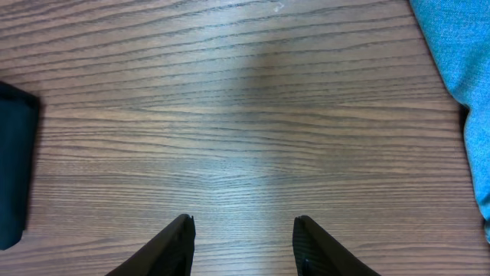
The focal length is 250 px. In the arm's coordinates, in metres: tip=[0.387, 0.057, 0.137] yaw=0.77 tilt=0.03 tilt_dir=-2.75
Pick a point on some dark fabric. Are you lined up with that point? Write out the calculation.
Dark fabric: pixel (19, 103)
Spot straight below the gripper: (248, 111)
Gap right in the picture ≈ -0.209 m
Gap up in the picture ≈ 0.007 m
Picture right, in the arm's axes = (cos(yaw), sin(yaw)) = (cos(0.77), sin(0.77)) = (0.718, 0.696)
Picture up, in the arm's axes = (-sin(yaw), cos(yaw)) = (-0.696, 0.718)
Move = gap right * picture right + gap up * picture up = -0.209 * (0.718, 0.696) + 0.007 * (-0.696, 0.718) = (-0.155, -0.140) m
New position = tip + move = (0.387, 0.057) + (-0.155, -0.140) = (0.232, -0.083) m
Length of the move = sqrt((-0.155)^2 + (-0.140)^2) = 0.209 m
Lined up (within 0.02 m)? 0.209 >= 0.02, so no
